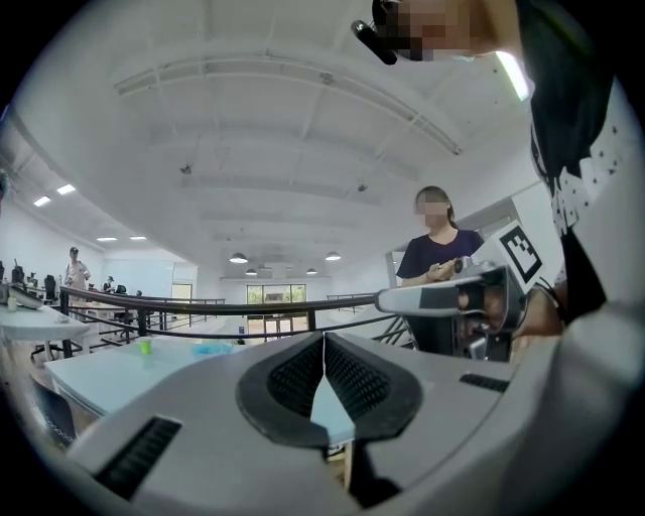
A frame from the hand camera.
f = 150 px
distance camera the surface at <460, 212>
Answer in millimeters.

2834 millimeters

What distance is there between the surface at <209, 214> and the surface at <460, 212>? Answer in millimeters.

7084 millimeters

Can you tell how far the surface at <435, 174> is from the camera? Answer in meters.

3.048 meters

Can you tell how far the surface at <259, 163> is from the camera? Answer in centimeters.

292.9 centimeters

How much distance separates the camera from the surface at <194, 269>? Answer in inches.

184.0 inches

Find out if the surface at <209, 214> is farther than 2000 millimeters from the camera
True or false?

True

